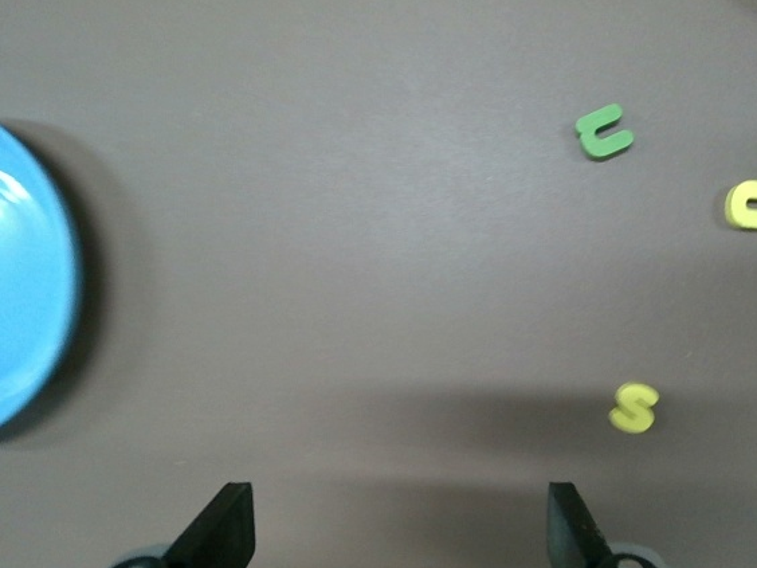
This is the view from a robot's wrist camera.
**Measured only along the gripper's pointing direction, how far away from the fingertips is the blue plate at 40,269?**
13.8 cm

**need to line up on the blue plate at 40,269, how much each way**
21.6 cm to the left, 6.7 cm up

